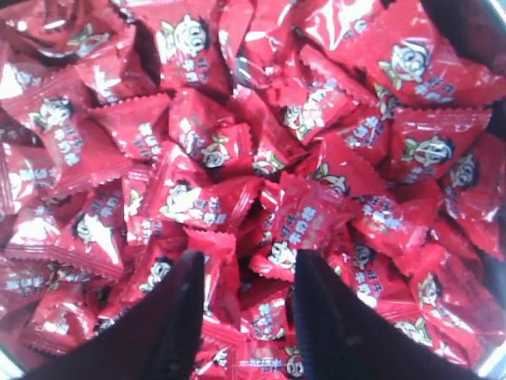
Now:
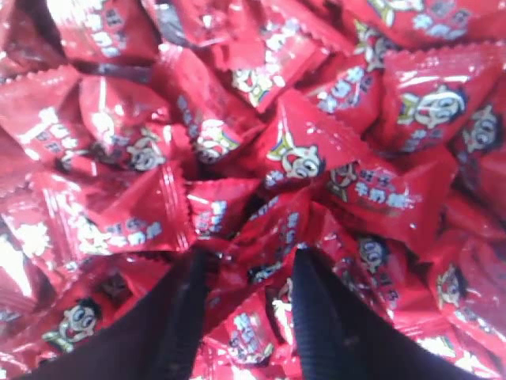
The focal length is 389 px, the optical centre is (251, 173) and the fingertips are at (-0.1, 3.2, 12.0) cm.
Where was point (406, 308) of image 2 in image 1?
[387, 297]
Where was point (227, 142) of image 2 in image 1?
[276, 163]
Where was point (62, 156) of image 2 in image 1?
[149, 160]
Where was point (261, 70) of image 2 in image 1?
[307, 114]
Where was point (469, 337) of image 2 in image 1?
[443, 332]
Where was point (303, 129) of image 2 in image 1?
[337, 163]
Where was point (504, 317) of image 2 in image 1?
[470, 315]
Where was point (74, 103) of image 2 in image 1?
[164, 121]
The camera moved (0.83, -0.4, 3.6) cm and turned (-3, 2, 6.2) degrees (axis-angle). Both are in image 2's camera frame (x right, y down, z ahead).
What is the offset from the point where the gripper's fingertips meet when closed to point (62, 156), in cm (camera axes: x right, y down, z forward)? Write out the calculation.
In image 1: (149, 160)
Lens distortion: small
With the camera's turn undone = (149, 160) rotated by (3, -2, -6.2) degrees = (132, 151)
Disparity in x = 132 − 62 = 70 px
Pixels from centre = 132 − 251 = -119 px
Depth = (focal length × move right − pixels from centre × move ahead) ÷ disparity = (389 × 0.83 − (-119) × 3.6) ÷ 70 = (322.87 − (-428.4)) ÷ 70 = 751.27 ÷ 70 = 10.7 cm
Right of the camera = (x − centre x) × depth ÷ focal length = (62 − 251) × 10.7 ÷ 389 = -5.2 cm
Down from the camera = (y − centre y) × depth ÷ focal length = (156 − 173) × 10.7 ÷ 389 = -0.5 cm
Offset = (right, down, depth) − fingertips = (-5.2, -0.5, 10.7) − (-0.1, 3.2, 12.0) = (-5.1, -3.7, -1.3) cm
Between the fingers? no
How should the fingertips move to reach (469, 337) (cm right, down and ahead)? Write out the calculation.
In image 1: (443, 332)
Lens distortion: small
With the camera's turn undone = (443, 332) rotated by (3, -2, -6.2) degrees = (437, 286)
Disparity in y = 286 − 337 = -51 px
Pixels from centre = 286 − 173 = 113 px
Depth = (focal length × move down − pixels from centre × move ahead) ÷ disparity = (389 × (-0.4) − 113 × 3.6) ÷ (-51) = (-155.6 − 406.8) ÷ (-51) = -562.4 ÷ (-51) = 11.0 cm
Right of the camera = (x − centre x) × depth ÷ focal length = (469 − 251) × 11.0 ÷ 389 = 6.2 cm
Down from the camera = (y − centre y) × depth ÷ focal length = (337 − 173) × 11.0 ÷ 389 = 4.6 cm
Offset = (right, down, depth) − fingertips = (6.2, 4.6, 11.0) − (-0.1, 3.2, 12.0) = (6.3, 1.4, -1.0) cm
Between the fingers? no
